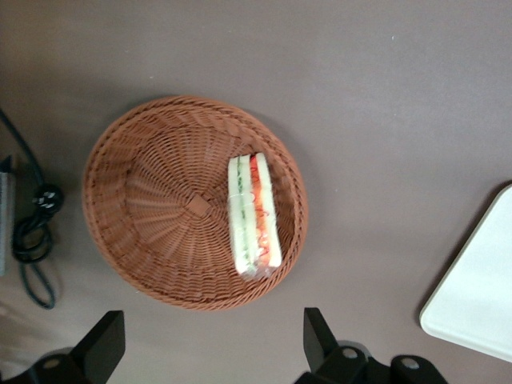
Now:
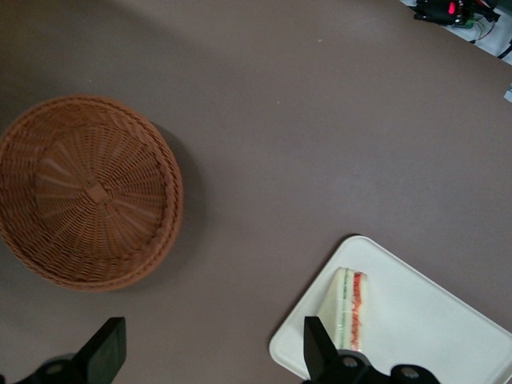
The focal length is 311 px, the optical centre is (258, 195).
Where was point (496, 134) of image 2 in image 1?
out of view
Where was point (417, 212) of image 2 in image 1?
out of view
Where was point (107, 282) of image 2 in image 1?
[239, 298]
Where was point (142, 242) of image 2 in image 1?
hidden
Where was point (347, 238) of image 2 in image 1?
[504, 187]
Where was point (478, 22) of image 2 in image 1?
out of view
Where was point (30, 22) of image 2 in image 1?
[64, 24]
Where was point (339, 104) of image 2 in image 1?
[480, 15]
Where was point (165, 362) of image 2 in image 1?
hidden
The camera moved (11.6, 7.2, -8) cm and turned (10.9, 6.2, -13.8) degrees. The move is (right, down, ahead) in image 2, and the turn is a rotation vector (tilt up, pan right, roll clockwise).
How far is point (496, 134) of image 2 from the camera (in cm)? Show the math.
Match in image 1: out of view, so can't triangulate
Depth ≈ 48.4 cm
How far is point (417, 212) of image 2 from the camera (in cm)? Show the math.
Match in image 1: out of view, so can't triangulate
Depth ≈ 50.0 cm
